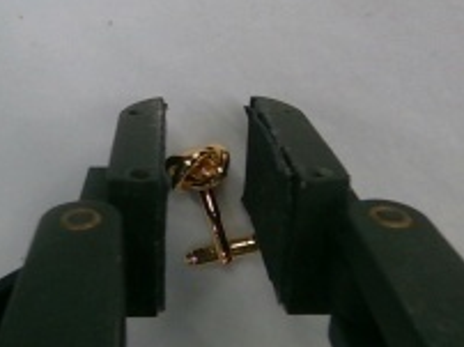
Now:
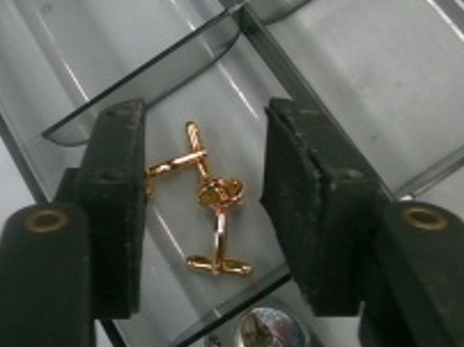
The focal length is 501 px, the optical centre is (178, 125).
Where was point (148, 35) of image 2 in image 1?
out of view
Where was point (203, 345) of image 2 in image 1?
out of view
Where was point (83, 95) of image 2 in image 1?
out of view
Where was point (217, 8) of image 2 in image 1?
out of view
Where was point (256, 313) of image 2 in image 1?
out of view
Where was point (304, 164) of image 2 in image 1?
on the gripper
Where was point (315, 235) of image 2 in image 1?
on the gripper
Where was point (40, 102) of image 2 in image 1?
out of view
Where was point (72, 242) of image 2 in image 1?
on the gripper
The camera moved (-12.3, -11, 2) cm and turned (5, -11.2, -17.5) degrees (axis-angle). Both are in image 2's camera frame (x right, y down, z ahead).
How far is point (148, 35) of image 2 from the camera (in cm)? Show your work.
In image 1: out of view, so can't triangulate
Depth by eye ≈ 15.0 cm
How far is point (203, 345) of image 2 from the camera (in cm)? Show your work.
In image 1: out of view, so can't triangulate
Depth by eye ≈ 12.8 cm
